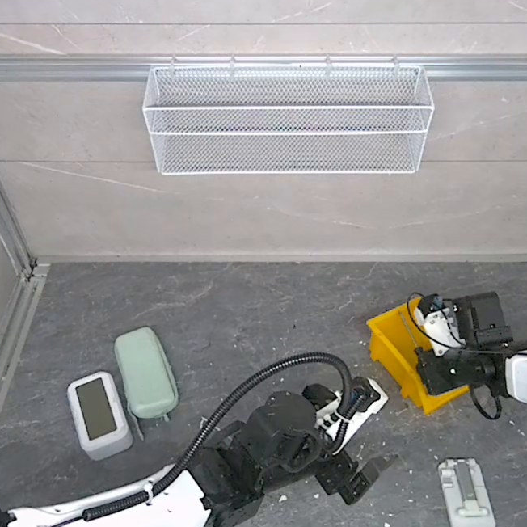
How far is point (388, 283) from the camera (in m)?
1.202
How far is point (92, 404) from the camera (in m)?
0.963
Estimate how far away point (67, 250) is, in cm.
125.8
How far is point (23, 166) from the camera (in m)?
1.092
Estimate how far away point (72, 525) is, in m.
0.477
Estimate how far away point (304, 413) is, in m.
0.613
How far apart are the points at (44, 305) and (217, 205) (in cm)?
39.6
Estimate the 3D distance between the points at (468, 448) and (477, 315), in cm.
28.6
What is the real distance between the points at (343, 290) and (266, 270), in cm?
16.6
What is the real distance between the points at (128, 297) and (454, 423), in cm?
65.9
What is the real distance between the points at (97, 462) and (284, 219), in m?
0.584
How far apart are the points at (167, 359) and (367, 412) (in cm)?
48.6
